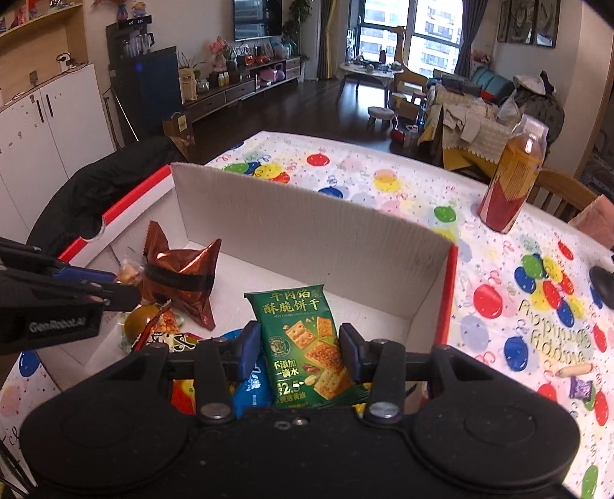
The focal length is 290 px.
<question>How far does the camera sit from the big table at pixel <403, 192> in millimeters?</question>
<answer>roughly 421 mm</answer>
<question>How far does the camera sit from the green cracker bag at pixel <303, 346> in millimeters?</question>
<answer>roughly 140 mm</answer>
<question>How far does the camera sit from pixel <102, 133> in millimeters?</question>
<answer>roughly 1377 mm</answer>
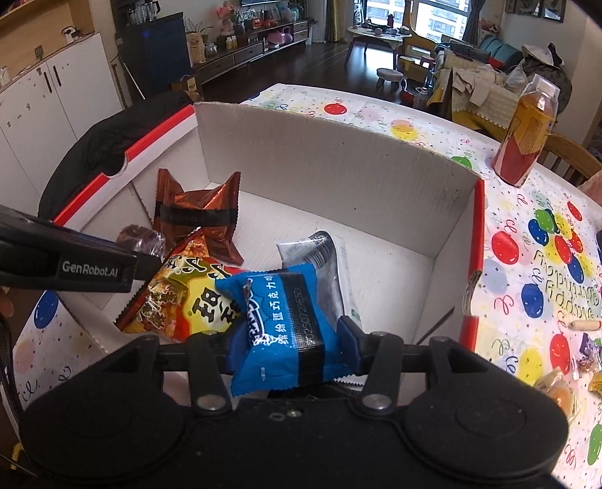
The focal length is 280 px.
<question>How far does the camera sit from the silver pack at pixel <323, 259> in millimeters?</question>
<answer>roughly 206 mm</answer>
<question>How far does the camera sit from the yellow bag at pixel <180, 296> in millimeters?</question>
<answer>roughly 163 mm</answer>
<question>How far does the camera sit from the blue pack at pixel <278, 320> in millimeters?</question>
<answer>roughly 129 mm</answer>
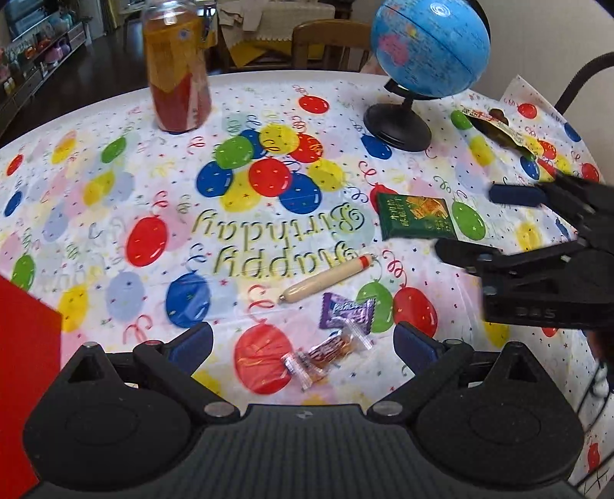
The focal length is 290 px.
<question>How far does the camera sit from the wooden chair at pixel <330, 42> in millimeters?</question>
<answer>roughly 577 mm</answer>
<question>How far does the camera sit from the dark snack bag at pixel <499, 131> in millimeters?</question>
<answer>roughly 362 mm</answer>
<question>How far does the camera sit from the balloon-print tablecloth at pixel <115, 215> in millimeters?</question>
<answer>roughly 238 mm</answer>
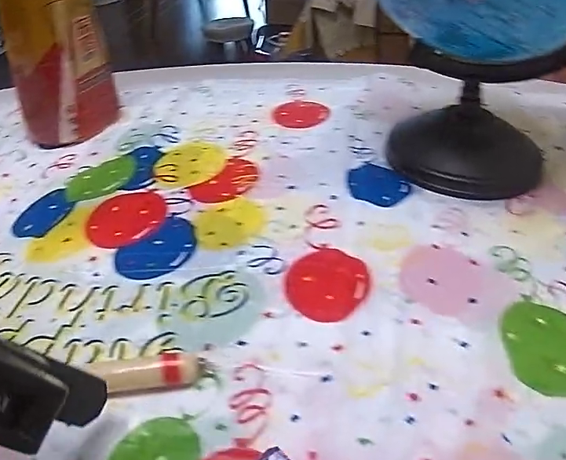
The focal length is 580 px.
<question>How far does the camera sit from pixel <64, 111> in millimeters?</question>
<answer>roughly 389 mm</answer>
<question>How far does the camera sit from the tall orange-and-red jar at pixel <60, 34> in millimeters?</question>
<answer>roughly 362 mm</answer>
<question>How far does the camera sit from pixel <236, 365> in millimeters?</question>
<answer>roughly 217 mm</answer>
